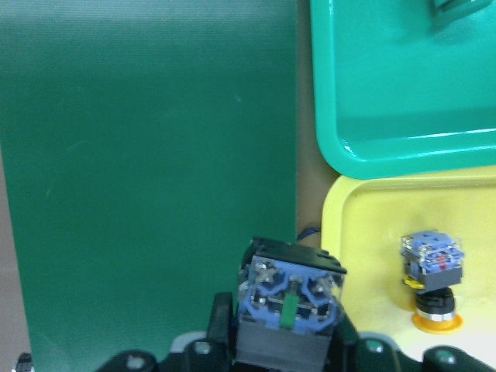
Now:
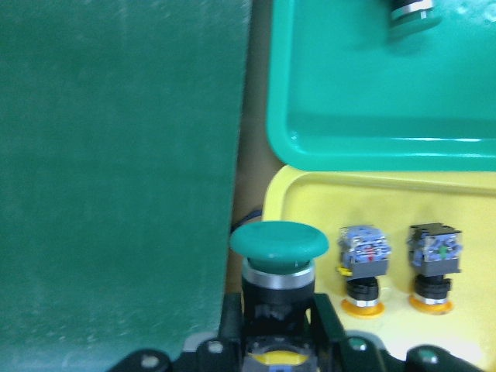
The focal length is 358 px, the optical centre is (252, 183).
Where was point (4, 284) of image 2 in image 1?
out of view
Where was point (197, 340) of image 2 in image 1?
on the gripper
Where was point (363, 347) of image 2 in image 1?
on the gripper
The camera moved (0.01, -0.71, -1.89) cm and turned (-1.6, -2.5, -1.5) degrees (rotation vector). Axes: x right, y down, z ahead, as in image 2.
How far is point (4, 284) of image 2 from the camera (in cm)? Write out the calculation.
Same point in image 1: out of view, so can't triangulate
Depth by eye: about 21.6 cm
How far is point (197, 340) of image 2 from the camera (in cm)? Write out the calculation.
Same point in image 1: it moves with the camera, so can't triangulate
Depth by eye: about 12.1 cm
